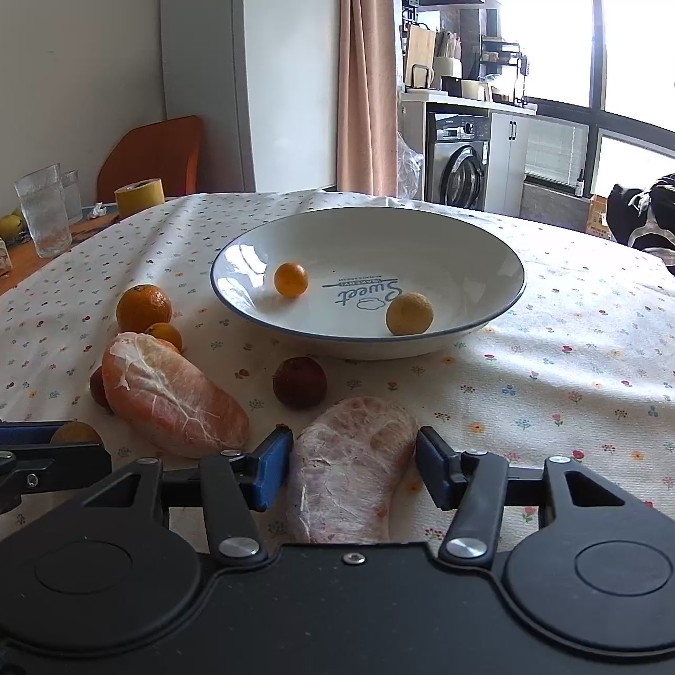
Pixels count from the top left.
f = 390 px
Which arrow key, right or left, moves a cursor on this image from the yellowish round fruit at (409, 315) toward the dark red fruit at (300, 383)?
left
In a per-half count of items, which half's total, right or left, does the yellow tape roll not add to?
right
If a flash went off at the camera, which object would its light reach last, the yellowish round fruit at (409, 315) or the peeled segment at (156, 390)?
the yellowish round fruit
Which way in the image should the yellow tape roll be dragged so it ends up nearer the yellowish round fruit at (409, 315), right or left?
right
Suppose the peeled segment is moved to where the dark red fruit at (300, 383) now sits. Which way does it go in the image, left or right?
right
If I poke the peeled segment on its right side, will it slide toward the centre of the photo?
no
